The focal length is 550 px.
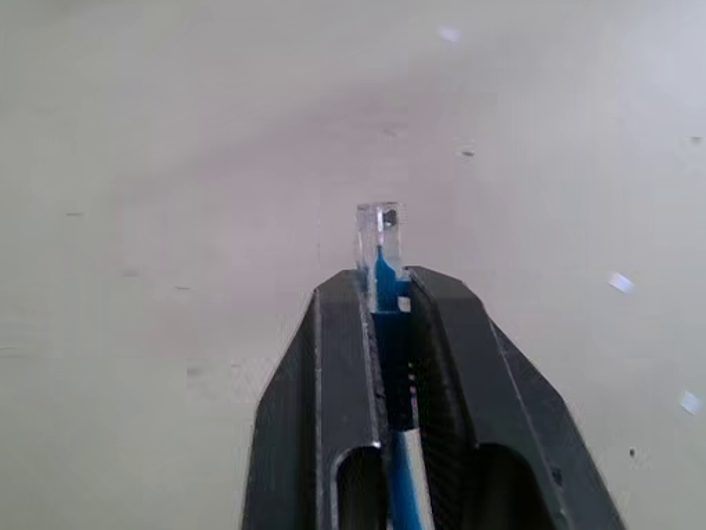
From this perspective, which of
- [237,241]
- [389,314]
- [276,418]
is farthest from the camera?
[237,241]

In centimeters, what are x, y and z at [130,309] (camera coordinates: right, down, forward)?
(-6.0, 1.2, 14.3)

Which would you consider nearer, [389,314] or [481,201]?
[389,314]

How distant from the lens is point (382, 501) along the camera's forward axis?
0.06 m

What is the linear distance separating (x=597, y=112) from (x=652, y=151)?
0.070 ft

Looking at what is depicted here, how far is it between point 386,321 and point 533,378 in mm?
24

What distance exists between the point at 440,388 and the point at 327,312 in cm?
1.9

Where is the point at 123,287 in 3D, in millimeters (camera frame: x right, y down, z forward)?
(-63, 6, 145)

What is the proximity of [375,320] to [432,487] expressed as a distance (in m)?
0.03

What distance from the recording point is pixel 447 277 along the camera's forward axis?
0.290 feet

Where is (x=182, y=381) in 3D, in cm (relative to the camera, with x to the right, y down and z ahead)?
(-4.4, 3.0, 13.9)

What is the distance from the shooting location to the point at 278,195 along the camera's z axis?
0.524 ft

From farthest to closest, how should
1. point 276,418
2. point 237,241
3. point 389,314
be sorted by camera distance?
point 237,241, point 389,314, point 276,418

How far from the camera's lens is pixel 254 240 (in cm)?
15.5

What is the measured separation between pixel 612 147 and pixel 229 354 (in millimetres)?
137

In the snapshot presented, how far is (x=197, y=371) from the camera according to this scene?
140 mm

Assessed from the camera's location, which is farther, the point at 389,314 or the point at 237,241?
the point at 237,241

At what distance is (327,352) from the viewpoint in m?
0.07

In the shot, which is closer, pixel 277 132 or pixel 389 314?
pixel 389 314

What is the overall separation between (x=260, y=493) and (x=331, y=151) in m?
0.12

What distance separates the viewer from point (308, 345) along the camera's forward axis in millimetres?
73

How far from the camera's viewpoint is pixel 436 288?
0.08 m

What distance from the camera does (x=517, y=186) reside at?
171 mm
